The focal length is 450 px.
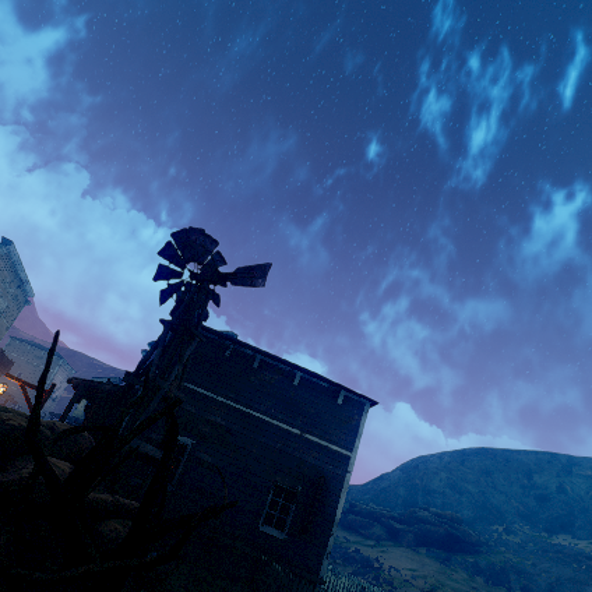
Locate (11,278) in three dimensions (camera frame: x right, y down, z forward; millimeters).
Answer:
(-24555, -1494, 36624)

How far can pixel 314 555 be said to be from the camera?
14791 millimetres

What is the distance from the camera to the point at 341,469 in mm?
16046

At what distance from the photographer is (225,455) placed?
15.3 meters

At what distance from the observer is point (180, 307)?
38.1 ft

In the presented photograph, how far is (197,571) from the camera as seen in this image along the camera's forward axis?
13.0 m

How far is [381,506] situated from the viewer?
203ft

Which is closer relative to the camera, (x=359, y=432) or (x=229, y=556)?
(x=229, y=556)

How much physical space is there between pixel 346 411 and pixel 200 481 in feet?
19.1

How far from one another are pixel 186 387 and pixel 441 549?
43280 mm

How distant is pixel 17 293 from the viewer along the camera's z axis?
1563 inches

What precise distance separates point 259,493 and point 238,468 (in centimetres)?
107

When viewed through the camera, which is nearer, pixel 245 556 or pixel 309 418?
pixel 245 556

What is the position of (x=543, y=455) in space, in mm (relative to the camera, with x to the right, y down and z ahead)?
(37324, 24327, 71552)

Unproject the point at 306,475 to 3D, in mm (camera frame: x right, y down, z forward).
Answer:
(291, 6232, 15675)

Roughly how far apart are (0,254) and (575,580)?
56160 mm

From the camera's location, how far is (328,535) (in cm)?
1510

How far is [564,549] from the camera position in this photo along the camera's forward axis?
48.5 metres

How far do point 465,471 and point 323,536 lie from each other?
201 feet

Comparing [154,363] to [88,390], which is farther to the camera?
[88,390]

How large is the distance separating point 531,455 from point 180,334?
75763 millimetres

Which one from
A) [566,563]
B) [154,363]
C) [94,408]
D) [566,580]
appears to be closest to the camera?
[154,363]

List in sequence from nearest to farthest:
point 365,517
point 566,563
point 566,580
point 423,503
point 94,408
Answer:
point 94,408 < point 566,580 < point 566,563 < point 365,517 < point 423,503
